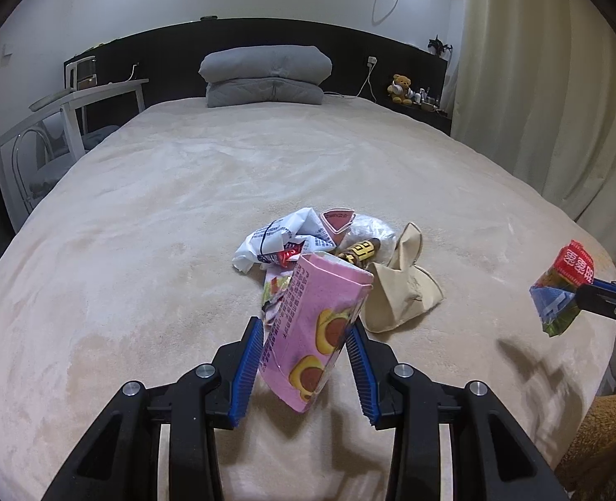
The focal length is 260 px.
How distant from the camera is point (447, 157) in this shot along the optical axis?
60.9cm

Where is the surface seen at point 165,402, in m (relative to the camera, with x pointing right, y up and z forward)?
(-0.045, -0.047, 0.061)

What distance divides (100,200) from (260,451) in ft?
1.330

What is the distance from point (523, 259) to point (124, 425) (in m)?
0.439

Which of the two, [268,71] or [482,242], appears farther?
[268,71]

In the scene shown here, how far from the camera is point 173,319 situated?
0.165 metres

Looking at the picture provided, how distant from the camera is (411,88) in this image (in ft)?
5.567

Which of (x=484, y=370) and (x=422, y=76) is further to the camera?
(x=422, y=76)

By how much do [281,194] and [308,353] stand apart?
25.3cm

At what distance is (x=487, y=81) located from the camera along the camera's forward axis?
1.158 metres

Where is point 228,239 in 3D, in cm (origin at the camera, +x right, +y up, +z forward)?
(-7.8, 1.2, 24.5)

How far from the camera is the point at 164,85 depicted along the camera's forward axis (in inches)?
48.36

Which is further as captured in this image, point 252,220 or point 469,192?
point 469,192

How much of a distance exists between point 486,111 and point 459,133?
32.8 cm

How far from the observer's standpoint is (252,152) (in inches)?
18.01

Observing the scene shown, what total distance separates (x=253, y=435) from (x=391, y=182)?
0.383 metres

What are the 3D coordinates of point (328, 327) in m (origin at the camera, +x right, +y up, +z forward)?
(0.007, -0.028, 0.088)

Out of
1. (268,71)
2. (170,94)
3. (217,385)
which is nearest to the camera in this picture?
(217,385)

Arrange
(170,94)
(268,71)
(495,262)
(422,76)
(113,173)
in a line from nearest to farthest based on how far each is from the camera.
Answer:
(495,262), (113,173), (268,71), (170,94), (422,76)

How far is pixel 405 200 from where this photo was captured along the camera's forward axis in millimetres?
344

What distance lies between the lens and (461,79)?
1.372 metres

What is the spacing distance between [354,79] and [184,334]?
198.3 cm

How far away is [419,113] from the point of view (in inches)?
64.75
